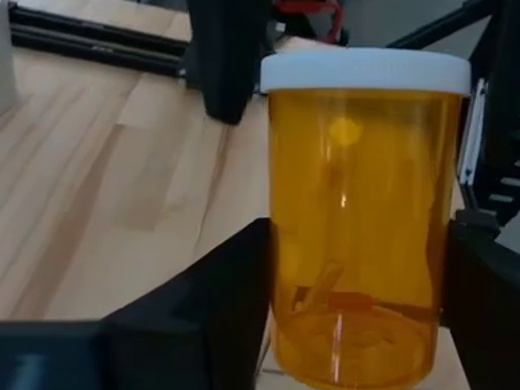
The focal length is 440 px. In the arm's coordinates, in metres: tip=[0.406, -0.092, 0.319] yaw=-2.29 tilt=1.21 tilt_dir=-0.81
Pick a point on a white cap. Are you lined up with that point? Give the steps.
White cap: at (377, 69)
Spot straight below the gripper: (359, 243)
Gap right in the image ≈ -0.010 m, after correcting for the viewing angle (in raw pixels, the point is right of the landing spot)
Gap up in the image ≈ 0.003 m
Image right, in the arm's axes = (cos(yaw), sin(yaw)) = (cos(-2.29), sin(-2.29)) = (-0.659, -0.752)
Image up, in the arm's axes = (-sin(yaw), cos(yaw)) = (0.752, -0.659)
Move = gap right × image right + gap up × image up = -0.010 × (-0.659, -0.752) + 0.003 × (0.752, -0.659) = (0.009, 0.006) m
Goal = tip + move = (0.406, -0.092) + (0.009, 0.006) = (0.415, -0.086) m
Length of the move = √(0.009² + 0.006²) = 0.011 m
Lined up (within 0.02 m)? 0.011 < 0.02, so yes
